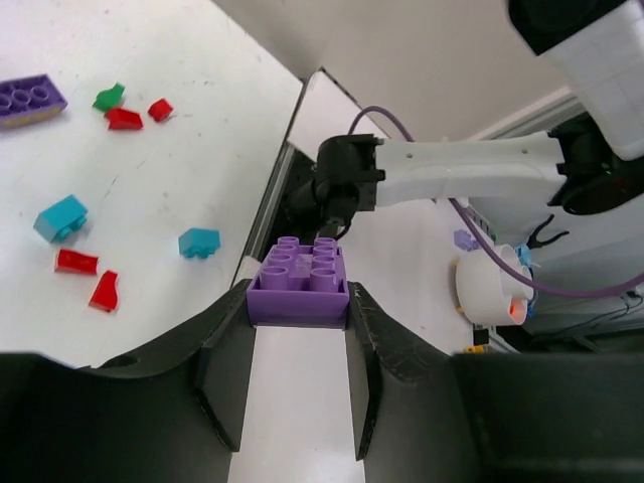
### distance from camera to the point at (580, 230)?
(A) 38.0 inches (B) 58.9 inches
A

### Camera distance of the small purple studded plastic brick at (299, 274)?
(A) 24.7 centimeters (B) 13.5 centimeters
B

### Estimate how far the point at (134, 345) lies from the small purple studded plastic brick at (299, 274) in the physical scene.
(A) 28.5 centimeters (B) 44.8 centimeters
A

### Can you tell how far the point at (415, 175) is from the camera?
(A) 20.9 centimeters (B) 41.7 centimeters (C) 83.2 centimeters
B

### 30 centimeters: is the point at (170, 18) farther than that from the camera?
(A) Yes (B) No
A

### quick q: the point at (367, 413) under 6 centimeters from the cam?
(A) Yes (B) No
B

